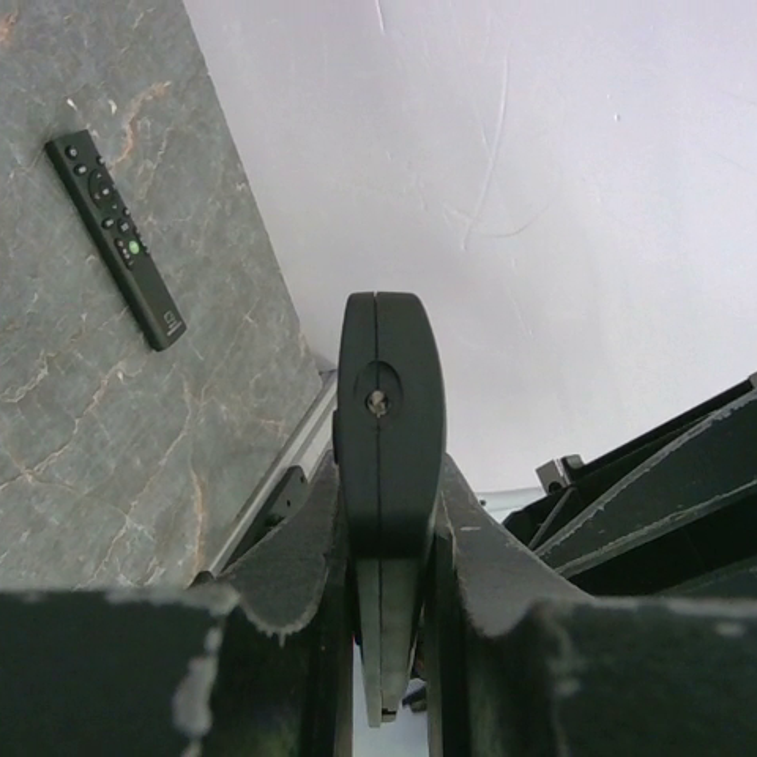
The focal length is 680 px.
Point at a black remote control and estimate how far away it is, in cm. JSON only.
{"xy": [74, 156], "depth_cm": 42.9}
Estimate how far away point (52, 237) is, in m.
0.414
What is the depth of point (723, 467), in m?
0.173
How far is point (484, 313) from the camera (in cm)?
78.2
